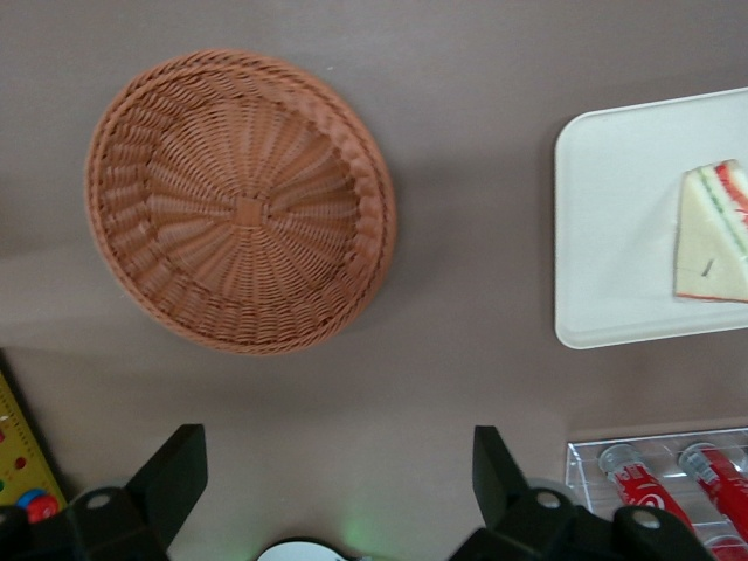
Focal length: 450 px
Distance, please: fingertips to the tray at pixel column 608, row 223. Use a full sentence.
The distance from the fingertips to the tray at pixel column 608, row 223 is 43.1 centimeters.
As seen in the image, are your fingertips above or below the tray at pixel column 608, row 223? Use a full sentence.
The fingertips appear below the tray at pixel column 608, row 223 in the image.
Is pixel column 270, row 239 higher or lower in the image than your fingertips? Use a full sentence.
Pixel column 270, row 239 is higher in the image.
